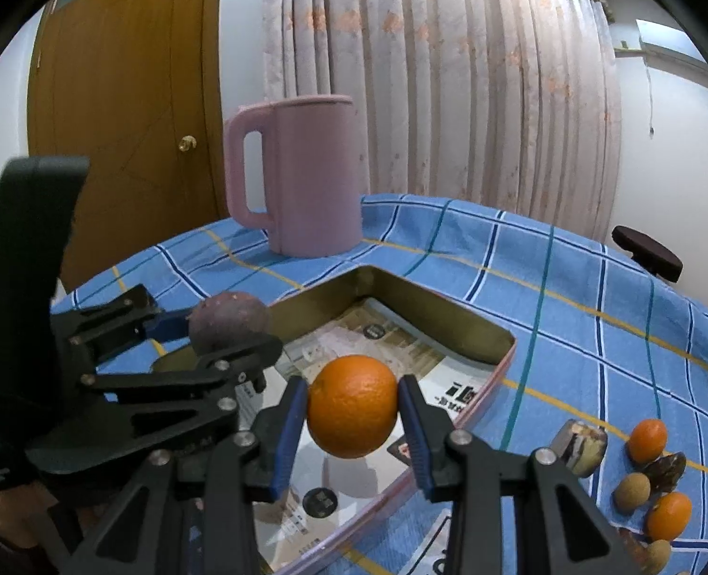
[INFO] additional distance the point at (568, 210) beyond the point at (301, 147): 1.193 meters
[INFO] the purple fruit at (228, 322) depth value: 0.138 meters
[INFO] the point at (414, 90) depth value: 0.914 meters
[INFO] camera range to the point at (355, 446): 0.104 meters
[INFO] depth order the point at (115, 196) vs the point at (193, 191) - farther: The point at (193, 191)
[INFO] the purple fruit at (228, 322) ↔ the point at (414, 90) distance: 1.143 meters
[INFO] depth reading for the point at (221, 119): 0.824 meters
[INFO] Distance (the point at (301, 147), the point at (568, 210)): 1.957 meters
